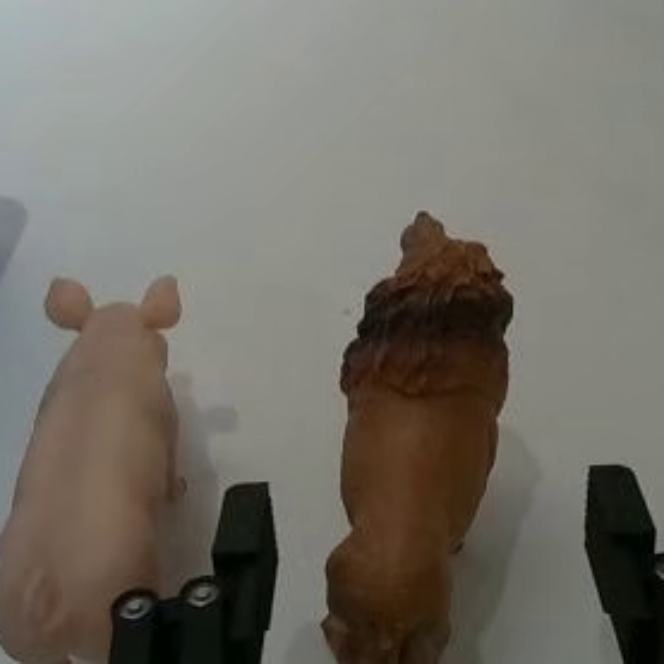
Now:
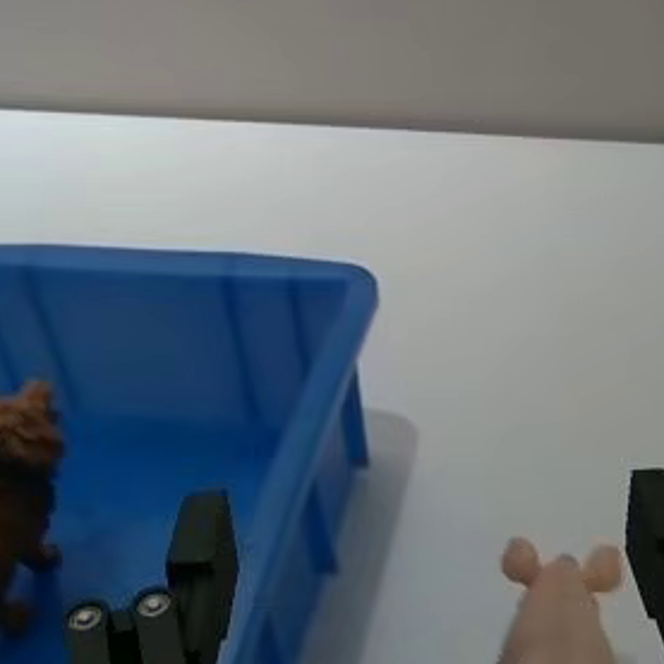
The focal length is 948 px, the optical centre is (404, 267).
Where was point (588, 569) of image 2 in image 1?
[145, 303]
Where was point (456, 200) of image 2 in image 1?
out of view
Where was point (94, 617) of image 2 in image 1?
on the gripper
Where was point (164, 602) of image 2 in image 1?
on the gripper
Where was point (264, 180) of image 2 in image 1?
out of view
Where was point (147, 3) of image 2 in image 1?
out of view
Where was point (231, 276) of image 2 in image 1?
out of view
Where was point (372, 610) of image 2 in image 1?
out of view
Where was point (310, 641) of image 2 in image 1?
out of view
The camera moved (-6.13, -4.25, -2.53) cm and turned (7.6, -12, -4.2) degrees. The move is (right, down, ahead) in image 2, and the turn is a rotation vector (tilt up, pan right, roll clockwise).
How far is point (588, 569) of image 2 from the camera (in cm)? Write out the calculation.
Match in image 1: (145, 303)
Lens distortion: small
With the camera's turn undone = (145, 303) rotated by (-7.6, 12, 4.2) degrees = (341, 416)
Disparity in x = 341 - 588 = -247 px
Pixels from centre = 341 - 404 = -63 px
Depth = (focal length · move right - pixels from centre · move ahead) / disparity = (948 · (-6.13) - (-63) · (-2.53)) / (-247) = (-5811.24 - 159.39) / (-247) = -5970.63 / (-247) = 24.2 cm
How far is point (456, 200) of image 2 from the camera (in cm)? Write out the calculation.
Match in image 1: out of view, so can't triangulate
Depth ≈ 48.2 cm
